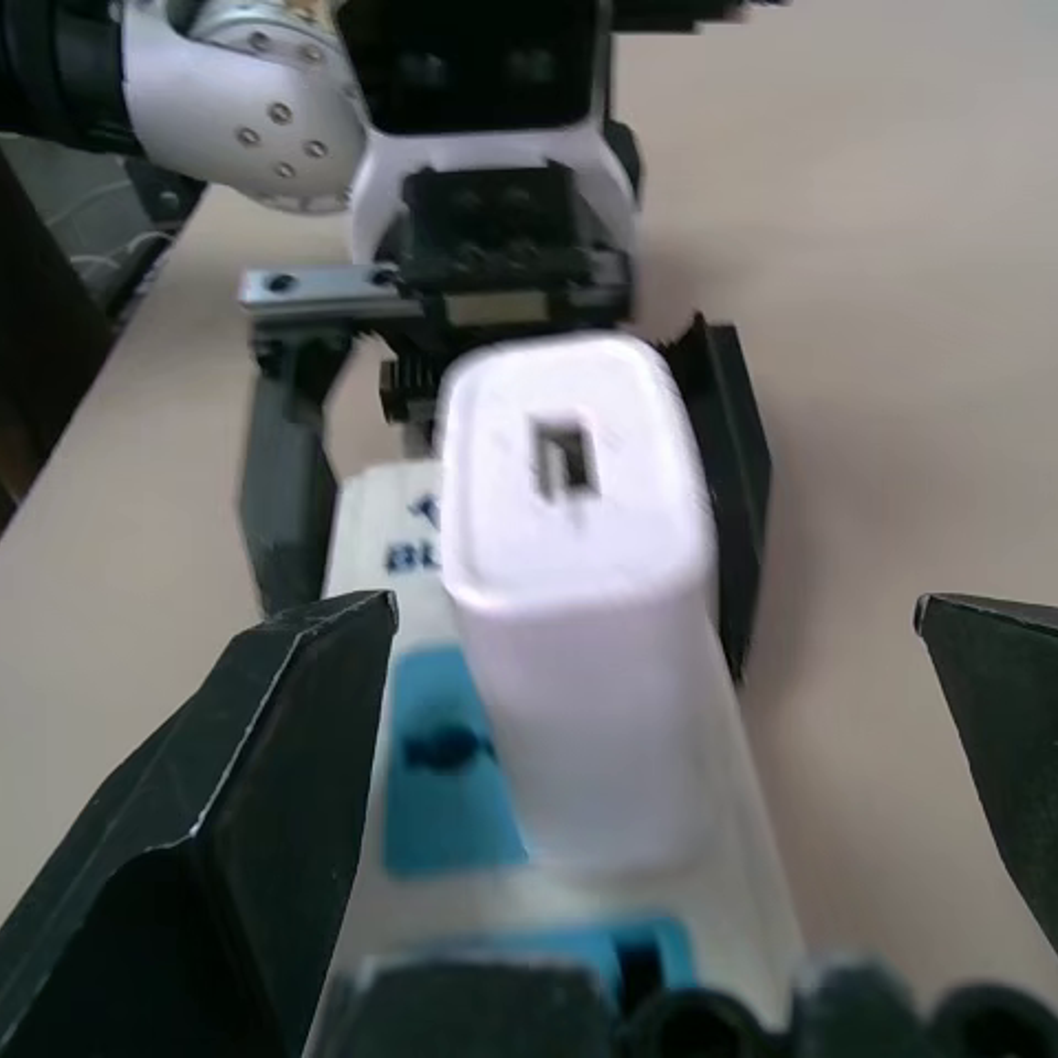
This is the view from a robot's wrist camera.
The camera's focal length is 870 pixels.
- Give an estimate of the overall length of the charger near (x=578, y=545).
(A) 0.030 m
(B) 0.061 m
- (B) 0.061 m
